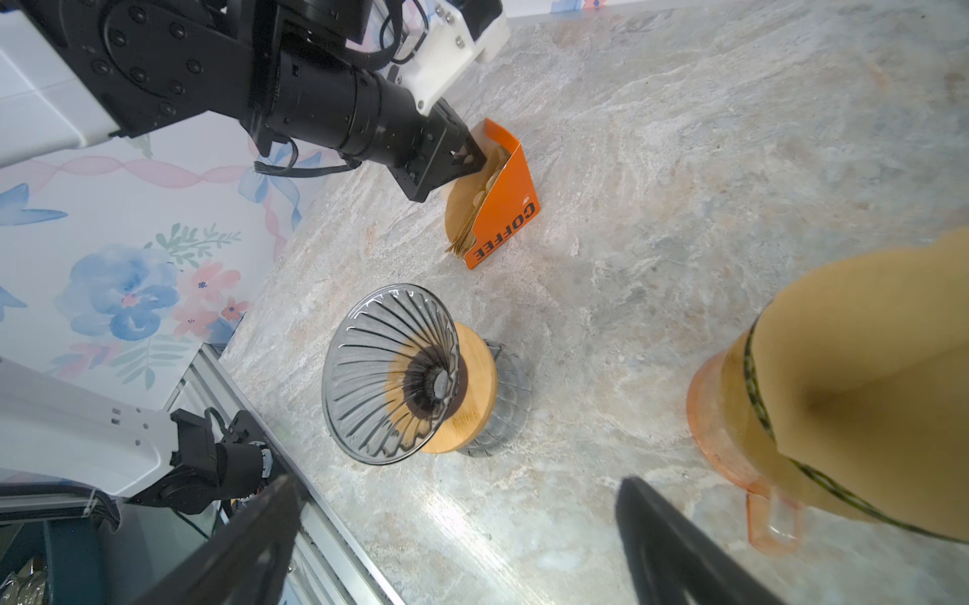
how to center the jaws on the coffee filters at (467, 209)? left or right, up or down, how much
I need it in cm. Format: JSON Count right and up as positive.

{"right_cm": 1.4, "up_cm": 0.1}

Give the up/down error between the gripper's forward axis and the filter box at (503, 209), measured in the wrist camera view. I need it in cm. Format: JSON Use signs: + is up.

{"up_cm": 0.6}

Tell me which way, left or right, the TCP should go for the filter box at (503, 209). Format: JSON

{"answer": "right"}

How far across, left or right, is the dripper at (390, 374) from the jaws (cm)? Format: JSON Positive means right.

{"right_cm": -5.3}

